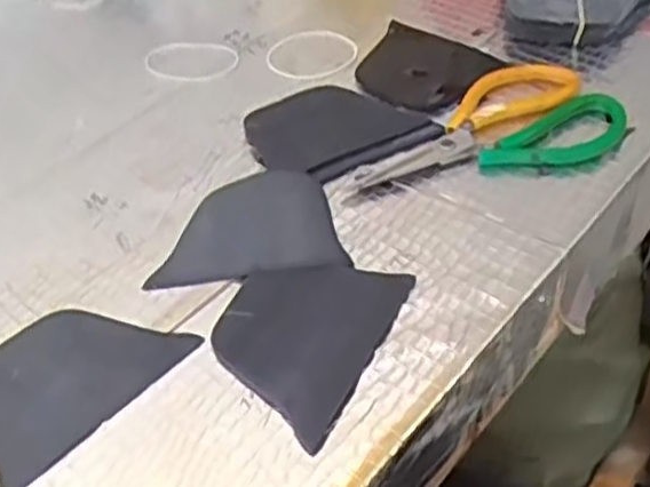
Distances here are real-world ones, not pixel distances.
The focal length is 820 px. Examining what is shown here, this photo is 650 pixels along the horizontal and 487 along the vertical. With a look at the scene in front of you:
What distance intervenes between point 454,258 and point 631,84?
0.21 m

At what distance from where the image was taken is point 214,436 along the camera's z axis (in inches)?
15.88

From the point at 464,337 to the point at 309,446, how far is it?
3.91 inches

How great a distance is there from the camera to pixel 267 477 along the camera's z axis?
388mm

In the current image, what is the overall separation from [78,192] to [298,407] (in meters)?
0.24

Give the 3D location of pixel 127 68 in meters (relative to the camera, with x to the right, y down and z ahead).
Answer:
(-0.157, -0.139, 0.657)

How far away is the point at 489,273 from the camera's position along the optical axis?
0.46 m

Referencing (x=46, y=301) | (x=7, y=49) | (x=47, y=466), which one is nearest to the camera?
(x=47, y=466)

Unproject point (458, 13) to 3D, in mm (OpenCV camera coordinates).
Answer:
(109, -188, 671)

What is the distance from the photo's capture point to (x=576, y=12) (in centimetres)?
59.9

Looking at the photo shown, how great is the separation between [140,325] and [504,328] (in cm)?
19.8

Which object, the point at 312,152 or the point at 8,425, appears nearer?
the point at 8,425

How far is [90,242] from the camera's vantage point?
512mm

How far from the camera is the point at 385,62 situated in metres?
0.68

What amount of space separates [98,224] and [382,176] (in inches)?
7.21

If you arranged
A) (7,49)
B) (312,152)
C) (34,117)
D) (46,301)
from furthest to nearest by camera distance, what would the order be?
(7,49) → (34,117) → (312,152) → (46,301)

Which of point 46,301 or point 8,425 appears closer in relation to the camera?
point 8,425

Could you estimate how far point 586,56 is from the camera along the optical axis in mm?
607

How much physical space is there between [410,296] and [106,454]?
17.8 cm

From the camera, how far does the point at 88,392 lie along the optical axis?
1.395 feet

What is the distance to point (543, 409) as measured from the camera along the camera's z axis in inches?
34.65

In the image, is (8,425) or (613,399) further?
(613,399)

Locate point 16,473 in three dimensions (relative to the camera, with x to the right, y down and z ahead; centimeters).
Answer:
(-14.6, 10.9, 39.3)
